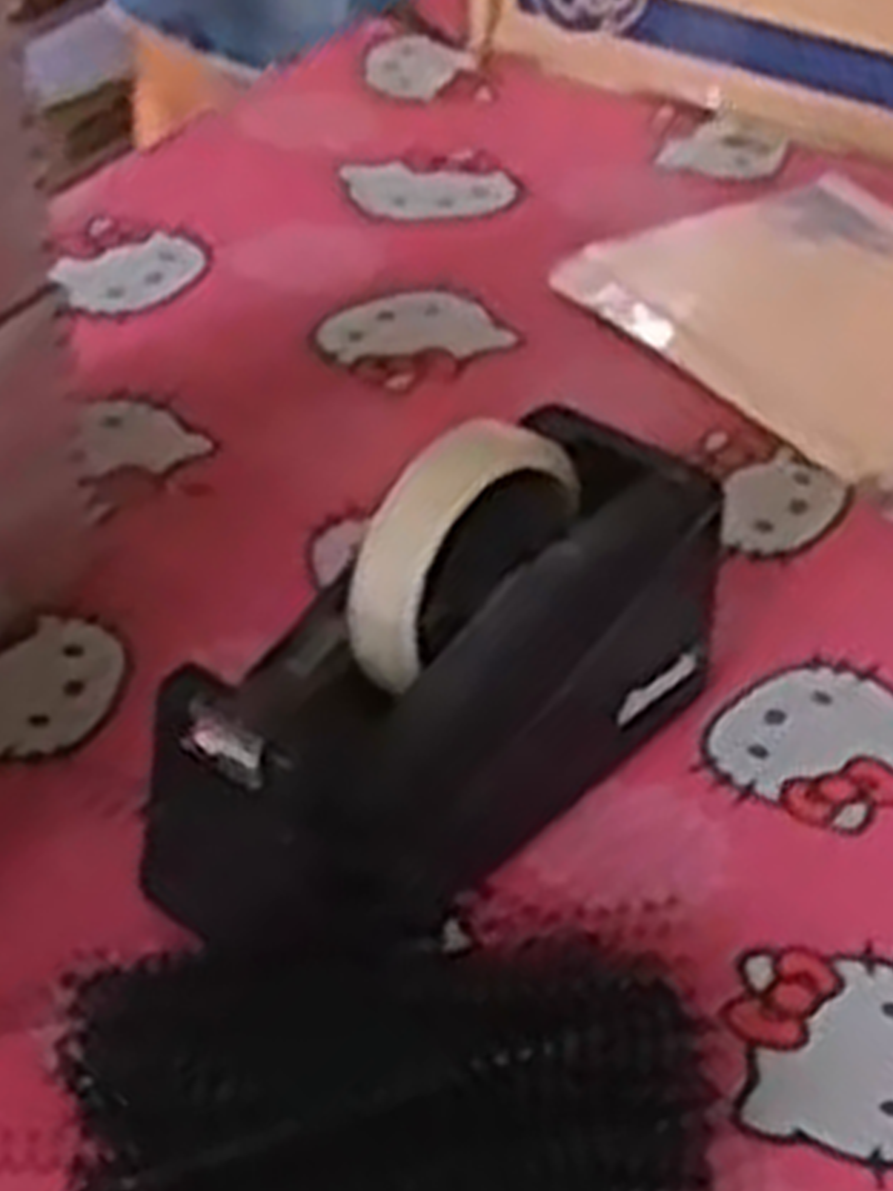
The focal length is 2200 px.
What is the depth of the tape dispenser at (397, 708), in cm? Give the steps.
Opposite edges: (170, 925), (686, 460)
Physical size ≈ 21.2 cm
Apparent size = √((686 − 170)² + (925 − 460)²) = 695 px
Depth = focal length × physical size ÷ apparent size = 2200 × 21.2 ÷ 695 = 67.1 cm
